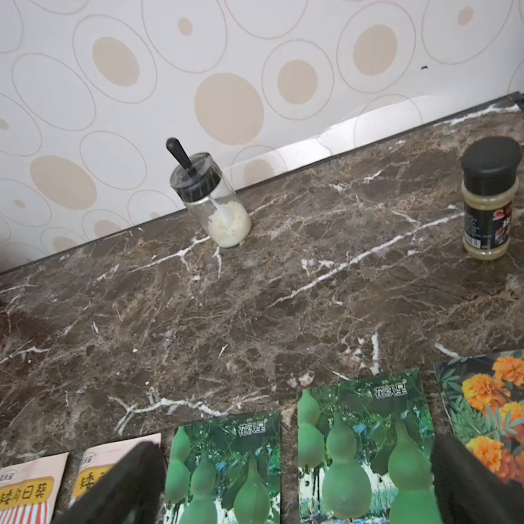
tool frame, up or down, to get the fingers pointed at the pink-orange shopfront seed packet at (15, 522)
In gripper coordinates, pointing straight at the pink-orange shopfront seed packet at (15, 522) requires the gripper to move down.
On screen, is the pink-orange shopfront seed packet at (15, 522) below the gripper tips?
Yes.
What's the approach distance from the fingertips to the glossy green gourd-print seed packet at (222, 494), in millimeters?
Roughly 105 millimeters.
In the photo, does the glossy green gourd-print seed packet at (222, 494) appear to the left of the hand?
Yes
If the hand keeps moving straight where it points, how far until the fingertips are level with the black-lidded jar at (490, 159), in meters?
0.193 meters.
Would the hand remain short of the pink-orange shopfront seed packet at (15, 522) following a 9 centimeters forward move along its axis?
Yes
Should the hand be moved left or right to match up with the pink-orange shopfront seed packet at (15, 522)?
Left!
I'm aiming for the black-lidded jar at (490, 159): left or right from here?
Right, that's it.
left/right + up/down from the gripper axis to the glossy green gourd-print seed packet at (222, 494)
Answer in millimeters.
Move 65 millimeters to the left and 197 millimeters down.
